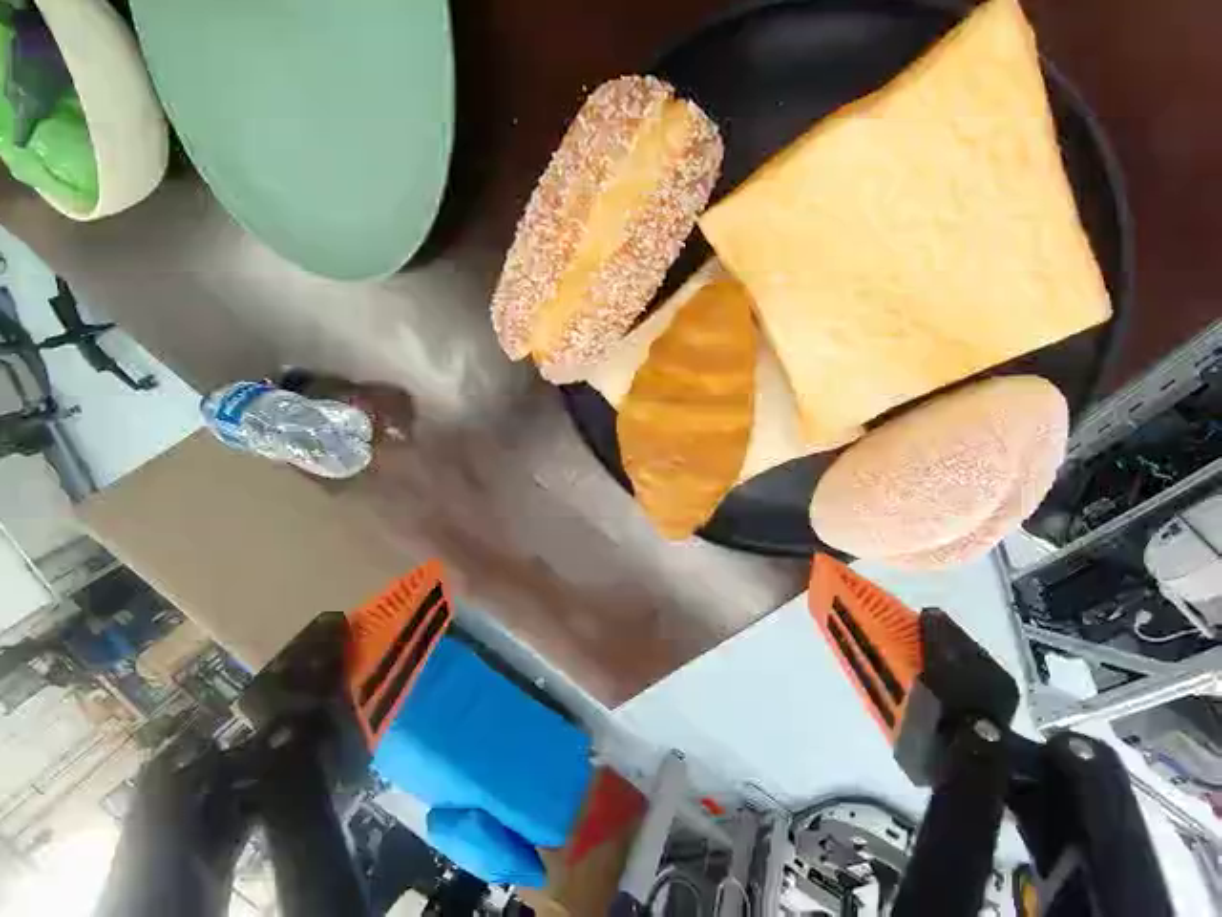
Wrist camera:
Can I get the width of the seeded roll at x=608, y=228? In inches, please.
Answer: 2.3
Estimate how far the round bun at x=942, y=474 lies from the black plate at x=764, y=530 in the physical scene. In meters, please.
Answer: 0.117
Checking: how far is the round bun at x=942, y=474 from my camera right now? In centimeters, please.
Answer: 17.3
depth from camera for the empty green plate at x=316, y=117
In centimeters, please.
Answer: 26.1
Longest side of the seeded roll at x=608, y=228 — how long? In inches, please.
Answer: 4.6
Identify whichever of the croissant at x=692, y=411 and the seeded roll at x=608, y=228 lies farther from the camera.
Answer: croissant
